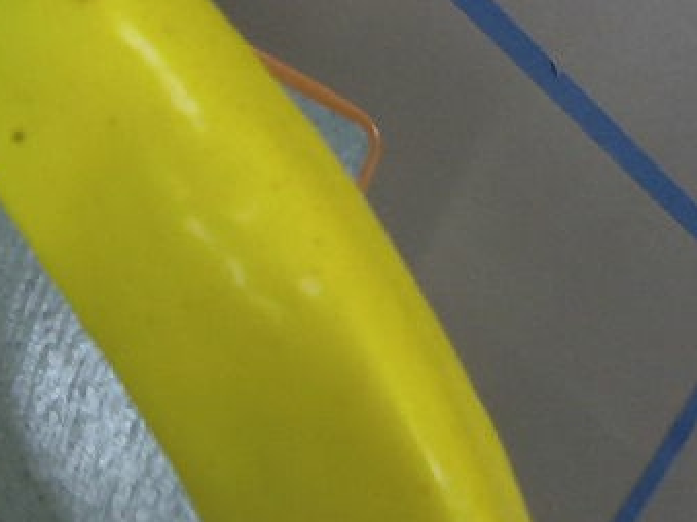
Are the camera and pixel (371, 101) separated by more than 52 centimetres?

no

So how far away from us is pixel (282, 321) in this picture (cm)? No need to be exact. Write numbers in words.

thirteen centimetres

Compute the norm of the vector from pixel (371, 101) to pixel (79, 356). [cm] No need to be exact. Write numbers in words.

thirteen centimetres

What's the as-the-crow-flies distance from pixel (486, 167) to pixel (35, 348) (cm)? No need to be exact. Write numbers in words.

sixteen centimetres

